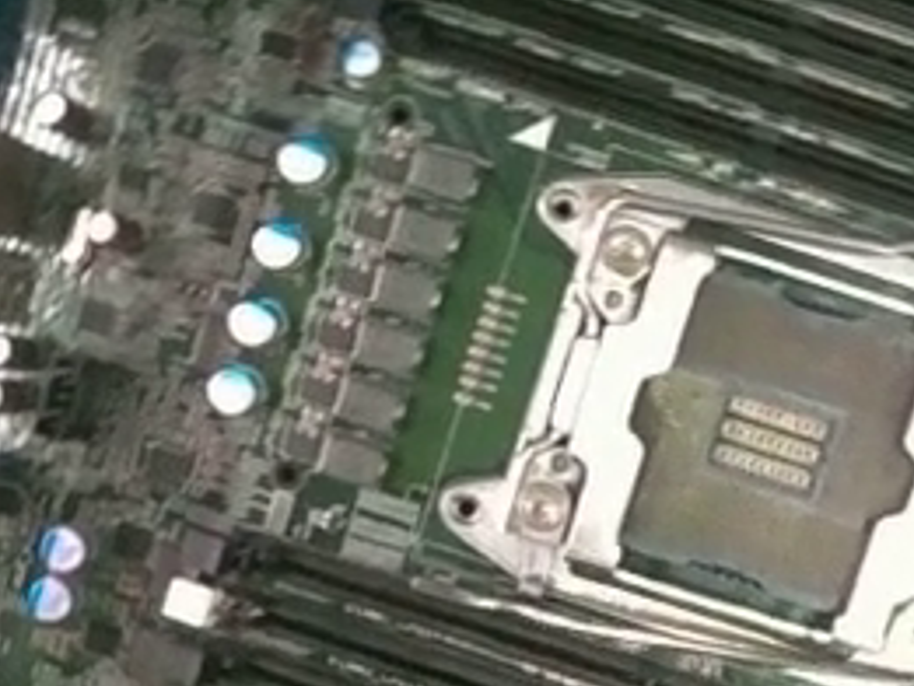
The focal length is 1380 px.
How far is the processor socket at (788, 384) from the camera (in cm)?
24.0
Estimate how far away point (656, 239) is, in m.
0.236
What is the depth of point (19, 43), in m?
0.243
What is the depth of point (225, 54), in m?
0.242
